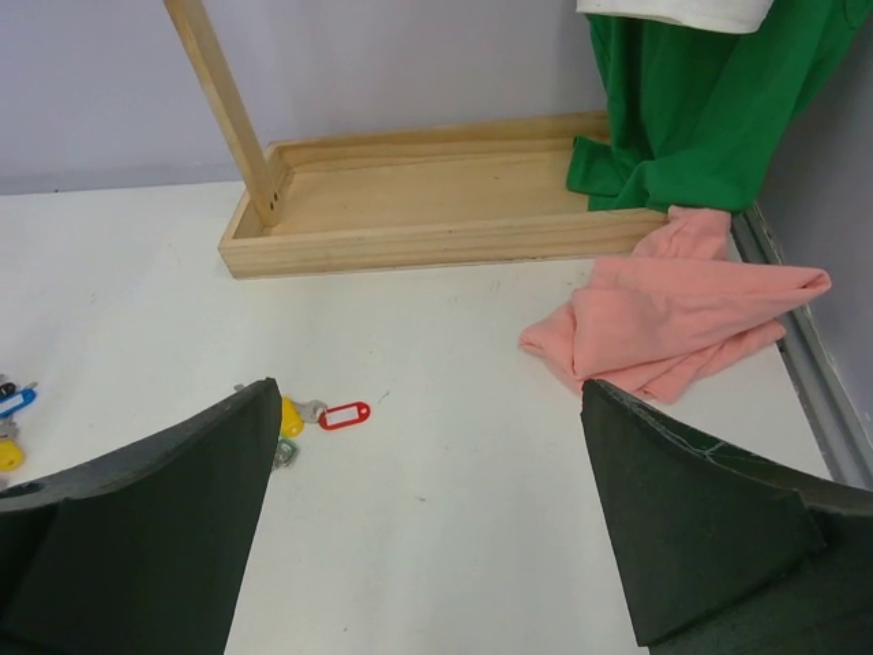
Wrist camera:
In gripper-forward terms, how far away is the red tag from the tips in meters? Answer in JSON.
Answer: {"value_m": 0.173}
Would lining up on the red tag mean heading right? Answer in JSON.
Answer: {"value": false}
